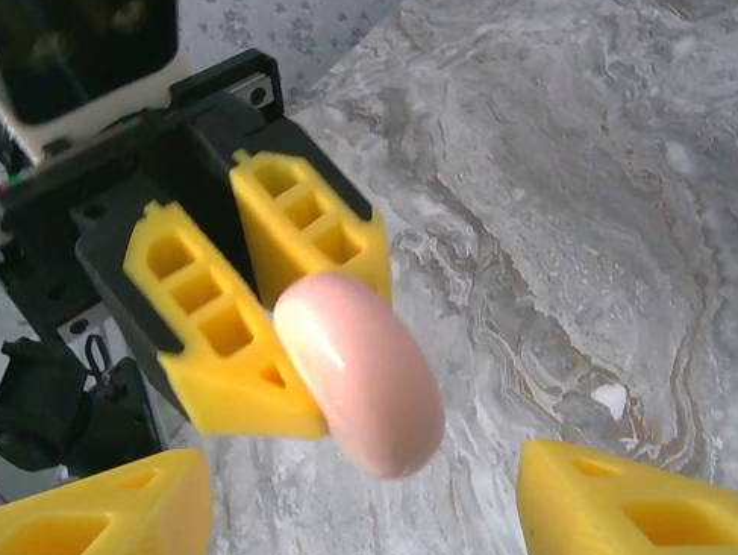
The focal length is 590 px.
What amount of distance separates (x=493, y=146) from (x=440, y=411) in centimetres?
42.1

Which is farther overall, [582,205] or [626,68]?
[626,68]

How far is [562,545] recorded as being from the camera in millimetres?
77

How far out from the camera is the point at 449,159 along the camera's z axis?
20.76 inches

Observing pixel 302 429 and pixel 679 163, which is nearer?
pixel 302 429

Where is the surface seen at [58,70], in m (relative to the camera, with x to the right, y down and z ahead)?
(-0.070, -0.047, 0.129)

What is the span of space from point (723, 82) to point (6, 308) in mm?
809

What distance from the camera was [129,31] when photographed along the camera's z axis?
0.434 ft

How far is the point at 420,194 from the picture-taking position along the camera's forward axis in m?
0.524

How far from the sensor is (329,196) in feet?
0.510

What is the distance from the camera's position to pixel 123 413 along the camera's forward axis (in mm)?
534

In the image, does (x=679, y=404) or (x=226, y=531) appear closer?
(x=679, y=404)

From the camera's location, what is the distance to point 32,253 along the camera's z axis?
0.493 ft

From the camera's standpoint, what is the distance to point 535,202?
453 mm

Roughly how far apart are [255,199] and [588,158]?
36.5 cm

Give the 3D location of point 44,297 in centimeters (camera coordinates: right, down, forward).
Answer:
(-9.0, 0.6, 16.1)

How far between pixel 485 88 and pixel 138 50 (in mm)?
460
